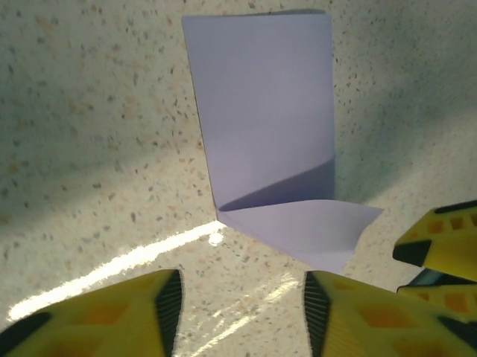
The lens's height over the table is 13.3 centimetres.
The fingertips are 6.5 centimetres off the table.
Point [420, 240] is 5.8 centimetres above the table.
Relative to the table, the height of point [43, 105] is 0.0 centimetres.
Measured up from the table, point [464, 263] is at 7.7 centimetres.
